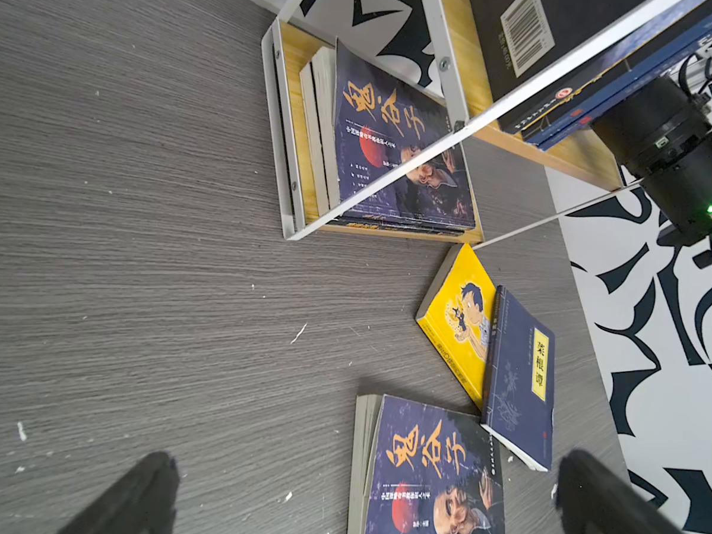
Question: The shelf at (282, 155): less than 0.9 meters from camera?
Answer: yes

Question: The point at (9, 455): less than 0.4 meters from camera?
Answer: yes

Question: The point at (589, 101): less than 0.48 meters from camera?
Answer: yes

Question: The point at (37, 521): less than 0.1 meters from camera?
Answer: no

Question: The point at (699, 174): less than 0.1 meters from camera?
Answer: no

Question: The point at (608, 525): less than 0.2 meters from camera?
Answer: yes

